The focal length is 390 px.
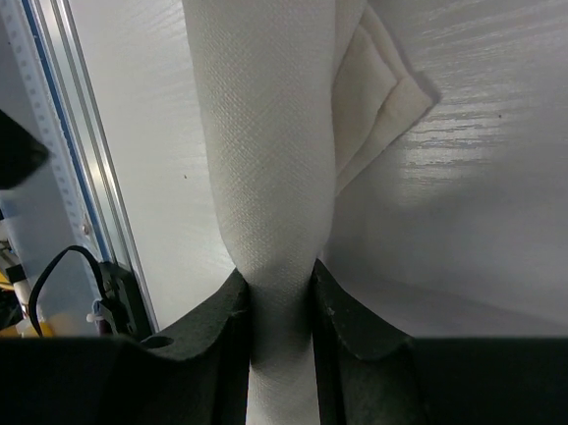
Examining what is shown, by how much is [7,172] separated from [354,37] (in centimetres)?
9.4

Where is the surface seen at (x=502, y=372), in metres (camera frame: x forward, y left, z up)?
(0.031, -0.018, -0.013)

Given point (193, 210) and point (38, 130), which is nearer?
point (193, 210)

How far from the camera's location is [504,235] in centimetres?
9.8

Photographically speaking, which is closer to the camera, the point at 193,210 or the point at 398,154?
the point at 398,154

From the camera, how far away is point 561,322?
0.094m

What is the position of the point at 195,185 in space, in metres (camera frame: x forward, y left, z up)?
(0.198, 0.046, 0.014)

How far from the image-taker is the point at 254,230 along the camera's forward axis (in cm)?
10.9

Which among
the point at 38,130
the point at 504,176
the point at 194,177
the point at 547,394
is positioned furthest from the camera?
the point at 38,130

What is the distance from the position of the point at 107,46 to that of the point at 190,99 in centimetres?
8.0

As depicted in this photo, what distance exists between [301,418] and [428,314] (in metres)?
0.060

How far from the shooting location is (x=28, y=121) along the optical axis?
36.7 cm

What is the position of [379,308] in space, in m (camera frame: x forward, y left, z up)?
(0.135, -0.034, -0.034)

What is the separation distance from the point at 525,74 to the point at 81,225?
0.354 m

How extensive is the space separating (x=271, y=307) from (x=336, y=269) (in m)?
0.037

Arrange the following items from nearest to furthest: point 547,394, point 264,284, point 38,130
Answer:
point 547,394
point 264,284
point 38,130

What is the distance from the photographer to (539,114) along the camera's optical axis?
0.085 m

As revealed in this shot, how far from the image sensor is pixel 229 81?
98 millimetres

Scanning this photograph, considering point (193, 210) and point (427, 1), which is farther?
point (193, 210)

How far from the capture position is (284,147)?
0.335ft

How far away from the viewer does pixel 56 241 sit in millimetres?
439

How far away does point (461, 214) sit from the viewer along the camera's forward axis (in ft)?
0.343

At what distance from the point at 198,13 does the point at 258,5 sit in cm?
1.8
